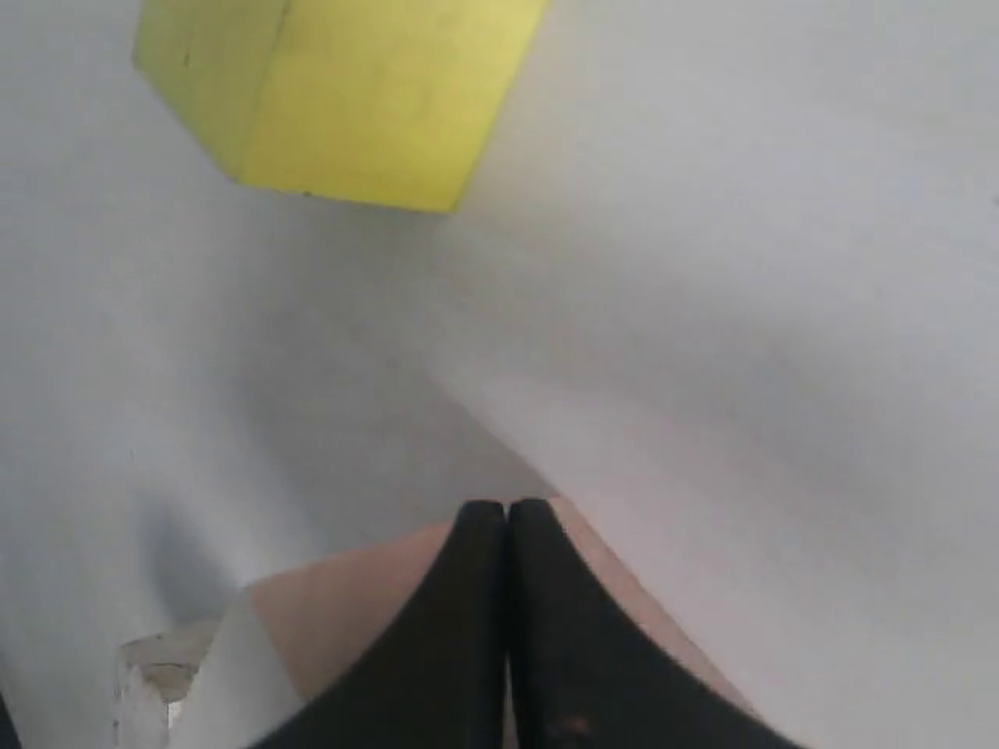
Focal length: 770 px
### How far must I push the gripper forward so the fingertips line up with the bright yellow cube? No need to be exact.
roughly 71 mm

### left shift needed to align gripper with the bright yellow cube?
yes

### As seen by the hand camera, should the hand move up or down to line up on the bright yellow cube?
up

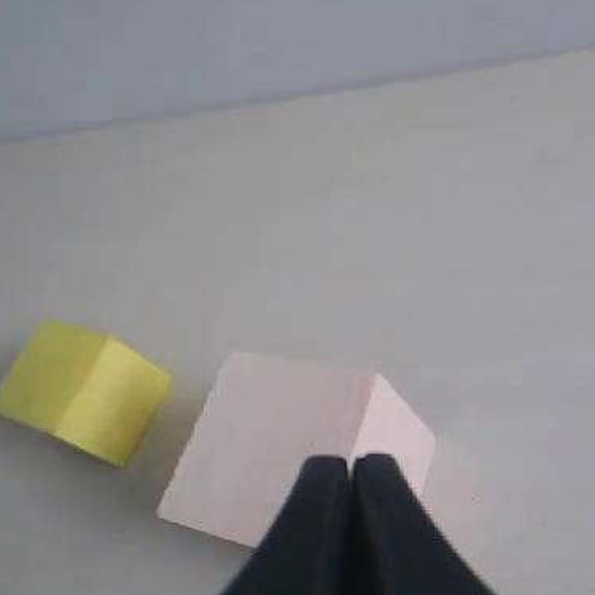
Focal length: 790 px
### How far must I push the gripper forward so the fingertips line up with the bright yellow cube @ (77, 385)? No need to be exact.
roughly 282 mm

### left shift needed to align gripper with the bright yellow cube @ (77, 385)?
yes

